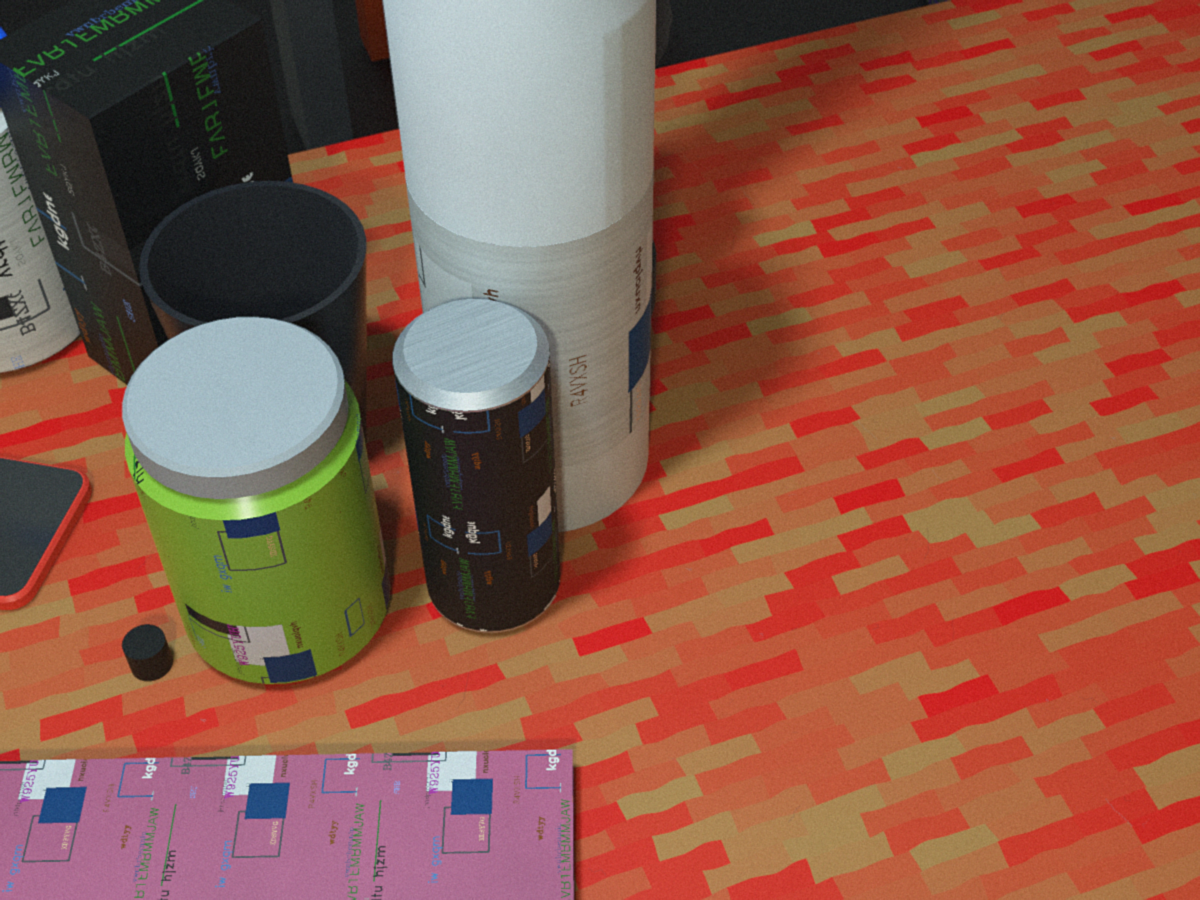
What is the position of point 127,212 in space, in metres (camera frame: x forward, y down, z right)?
(0.616, -0.090, -0.180)

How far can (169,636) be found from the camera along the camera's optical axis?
0.630 metres

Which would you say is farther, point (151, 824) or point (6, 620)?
point (6, 620)

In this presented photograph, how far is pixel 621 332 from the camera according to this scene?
0.595 meters

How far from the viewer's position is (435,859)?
552 mm

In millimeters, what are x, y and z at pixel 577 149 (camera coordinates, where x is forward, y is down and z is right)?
(520, -97, -7)

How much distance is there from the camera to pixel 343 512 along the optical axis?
562 millimetres

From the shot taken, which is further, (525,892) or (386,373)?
(386,373)

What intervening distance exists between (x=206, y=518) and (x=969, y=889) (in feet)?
0.946

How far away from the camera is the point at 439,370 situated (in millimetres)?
537

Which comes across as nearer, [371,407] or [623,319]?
[623,319]

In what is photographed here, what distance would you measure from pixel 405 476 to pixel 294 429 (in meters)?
0.151

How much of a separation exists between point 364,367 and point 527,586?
0.118 metres

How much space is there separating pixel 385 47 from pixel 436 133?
6.204 ft

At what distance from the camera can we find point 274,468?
52.7 centimetres

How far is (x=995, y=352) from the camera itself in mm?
728

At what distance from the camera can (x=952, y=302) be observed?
750 millimetres
